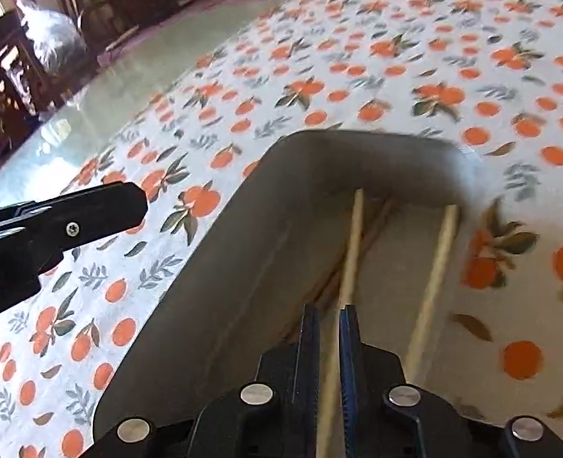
Between the point at (34, 245) and the metal tray at (227, 237), the one lying at greater depth is the metal tray at (227, 237).
Relative to the camera, the point at (501, 297) sits at a depth of 17.9 cm.
The z-distance from the camera to the point at (45, 176) is 49.6 cm.
Of the point at (520, 226) and the point at (279, 45), the one sitting further away is the point at (279, 45).
The distance separating the point at (45, 176) and the point at (279, 45) is roughly 38.2 cm.
In the real scene, the point at (334, 283) and the metal tray at (227, 237) are separated by 6.5 cm, point to point.
The point at (501, 297) and the point at (520, 226) sit about 5.0 cm from each other.
The point at (54, 68) lies at a distance from the point at (34, 245) of about 183.7 cm.
